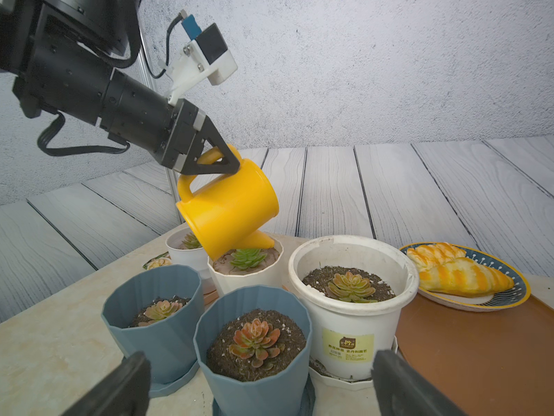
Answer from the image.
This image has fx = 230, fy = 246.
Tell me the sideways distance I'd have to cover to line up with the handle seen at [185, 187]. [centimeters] left by 10.1 centimeters
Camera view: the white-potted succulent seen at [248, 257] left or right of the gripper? left
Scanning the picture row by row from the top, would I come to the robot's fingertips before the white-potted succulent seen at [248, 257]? no
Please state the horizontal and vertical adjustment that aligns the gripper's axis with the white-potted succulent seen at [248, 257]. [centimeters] left by 3.0 centimeters; down by 14.3 centimeters
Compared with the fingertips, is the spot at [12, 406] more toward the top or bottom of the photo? bottom
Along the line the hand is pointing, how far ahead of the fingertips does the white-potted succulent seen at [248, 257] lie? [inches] 10.6 inches
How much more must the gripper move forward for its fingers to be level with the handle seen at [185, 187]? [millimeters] 216 millimeters
